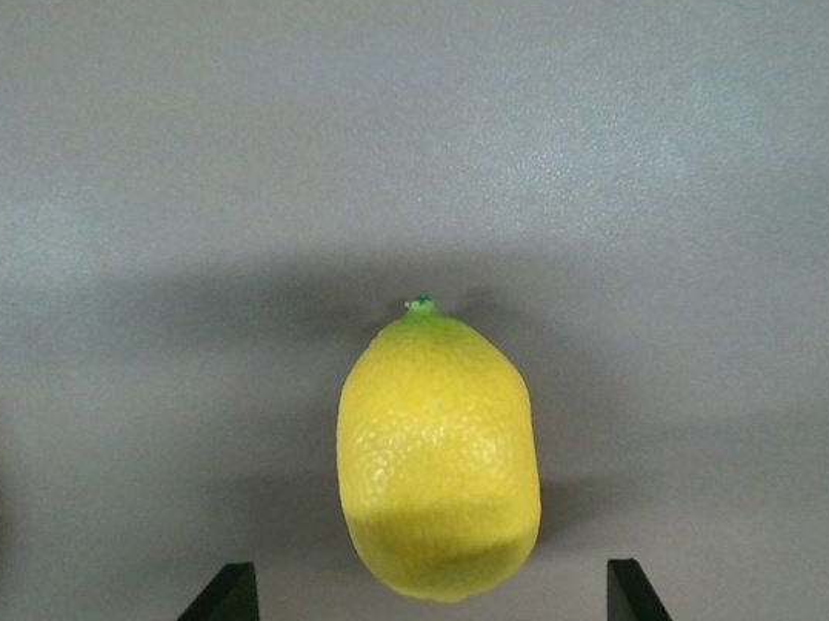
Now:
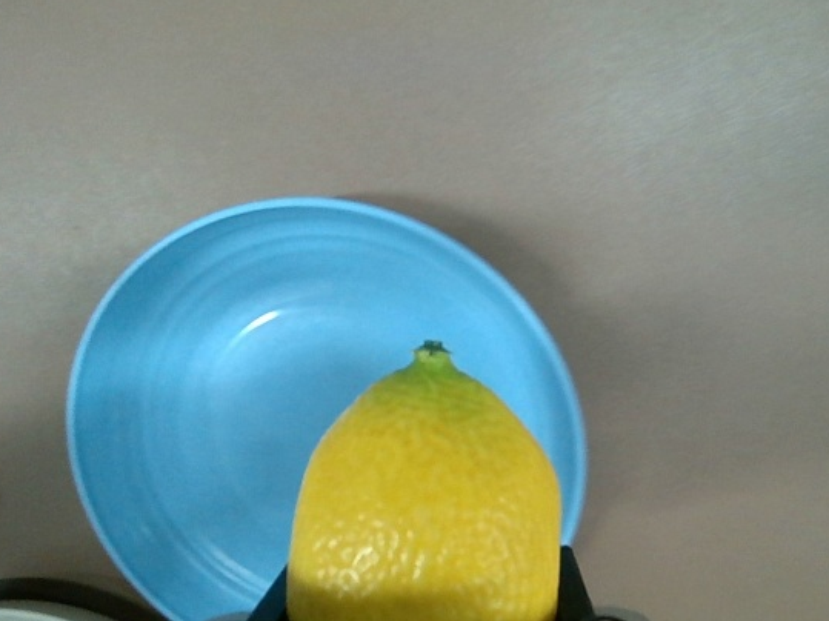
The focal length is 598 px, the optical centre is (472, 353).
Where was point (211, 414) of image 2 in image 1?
out of view
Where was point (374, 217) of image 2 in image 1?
out of view
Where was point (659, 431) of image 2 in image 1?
[34, 482]
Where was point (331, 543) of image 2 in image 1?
moved
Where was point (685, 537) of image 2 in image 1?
[87, 600]
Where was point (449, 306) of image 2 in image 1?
out of view
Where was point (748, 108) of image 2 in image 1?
[56, 132]
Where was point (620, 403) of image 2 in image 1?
out of view
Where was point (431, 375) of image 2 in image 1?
moved
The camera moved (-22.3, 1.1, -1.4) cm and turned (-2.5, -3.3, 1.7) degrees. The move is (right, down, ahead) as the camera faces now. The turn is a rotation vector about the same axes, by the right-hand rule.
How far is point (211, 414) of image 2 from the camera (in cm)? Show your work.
Same point in image 1: out of view, so can't triangulate
Estimated depth ≈ 24.5 cm
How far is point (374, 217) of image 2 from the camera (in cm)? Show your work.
Same point in image 1: out of view, so can't triangulate
Estimated depth ≈ 20.1 cm
